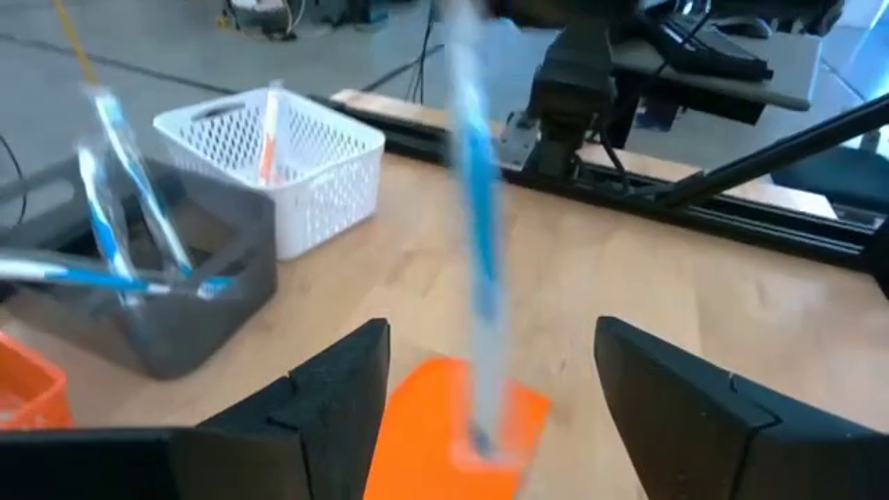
If the end effector travels 32 centimetres straight along where it's pointed, does it stop short of the grey bin located at column 161, row 339? True or false? Answer: false
How should I move — left/right, up/down — so the gripper aims at the grey bin located at column 161, row 339? No need to be exact. Write numbers in words. Answer: left nineteen centimetres, down nine centimetres
Tell the distance of the fingers tips to the orange bin located at column 32, row 379. No need to be exact. Write numbers in words. Answer: twenty-nine centimetres
